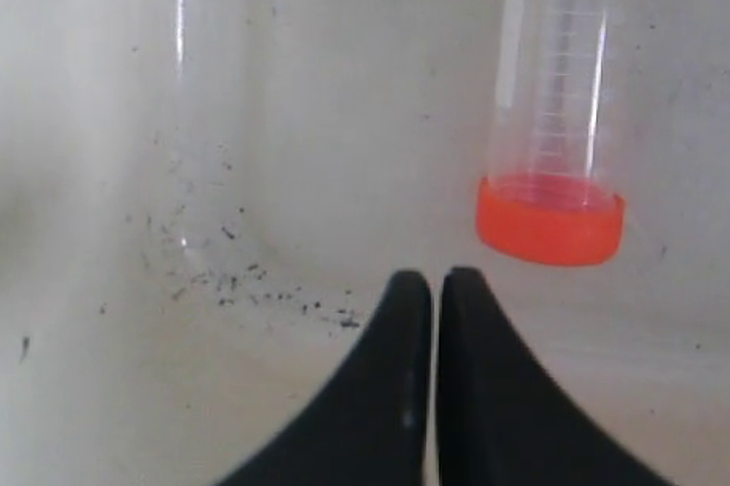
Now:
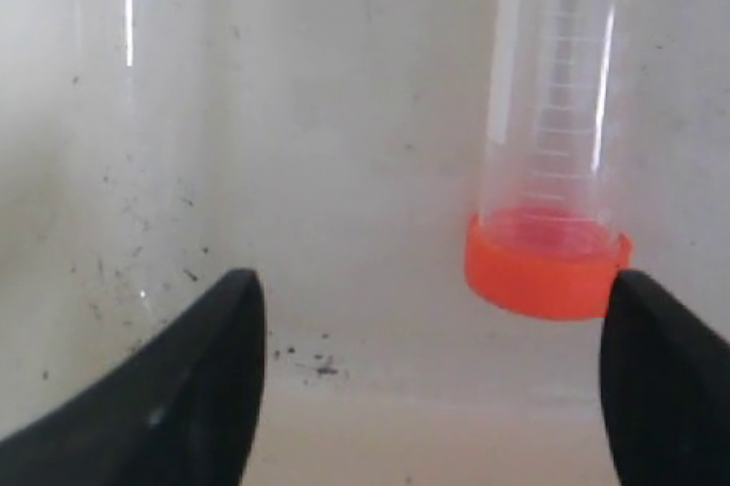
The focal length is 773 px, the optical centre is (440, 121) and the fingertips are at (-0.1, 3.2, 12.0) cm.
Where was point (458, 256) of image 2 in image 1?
[469, 212]
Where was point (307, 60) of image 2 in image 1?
[336, 37]
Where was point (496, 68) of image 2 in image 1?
[503, 40]
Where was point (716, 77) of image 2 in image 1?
[704, 54]
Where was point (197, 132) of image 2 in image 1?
[237, 102]
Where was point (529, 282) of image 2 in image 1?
[530, 225]
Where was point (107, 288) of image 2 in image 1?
[155, 242]
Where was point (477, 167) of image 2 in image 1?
[486, 130]
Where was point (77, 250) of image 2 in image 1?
[130, 207]
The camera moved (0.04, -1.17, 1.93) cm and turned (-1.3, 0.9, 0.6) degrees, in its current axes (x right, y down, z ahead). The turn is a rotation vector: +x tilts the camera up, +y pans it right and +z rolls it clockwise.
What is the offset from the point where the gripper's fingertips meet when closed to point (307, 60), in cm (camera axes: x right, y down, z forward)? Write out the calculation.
In image 1: (336, 37)
Lens distortion: small
With the camera's turn undone = (336, 37) rotated by (1.3, -0.9, -0.6) degrees = (322, 20)
Disparity in y = 20 - 60 = -40 px
Pixels from centre = 20 - 121 = -101 px
Depth = (focal length * move down - pixels from centre * move ahead) / disparity = (773 * (-1.17) - (-101) * 1.93) / (-40) = (-904.41 - (-194.93)) / (-40) = -709.48 / (-40) = 17.7 cm
Right of the camera = (x - centre x) * depth / focal length = (307 - 440) * 17.7 / 773 = -3.0 cm
Down from the camera = (y - centre y) * depth / focal length = (60 - 121) * 17.7 / 773 = -1.4 cm
From the fingertips = (right, down, depth) - fingertips = (-3.0, -1.4, 17.7) - (-0.1, 3.2, 12.0) = (-2.9, -4.6, 5.7) cm
Between the fingers? no
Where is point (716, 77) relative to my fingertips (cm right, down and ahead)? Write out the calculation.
In image 1: (704, 54)
Lens distortion: small
With the camera's turn undone = (704, 54) rotated by (1.3, -0.9, -0.6) degrees = (690, 34)
Disparity in y = 34 - 77 = -43 px
Pixels from centre = 34 - 121 = -87 px
Depth = (focal length * move down - pixels from centre * move ahead) / disparity = (773 * (-1.17) - (-87) * 1.93) / (-43) = (-904.41 - (-167.91)) / (-43) = -736.5 / (-43) = 17.1 cm
Right of the camera = (x - centre x) * depth / focal length = (716 - 440) * 17.1 / 773 = 6.1 cm
Down from the camera = (y - centre y) * depth / focal length = (77 - 121) * 17.1 / 773 = -1.0 cm
From the fingertips = (right, down, depth) - fingertips = (6.1, -1.0, 17.1) - (-0.1, 3.2, 12.0) = (6.2, -4.2, 5.1) cm
Between the fingers? no
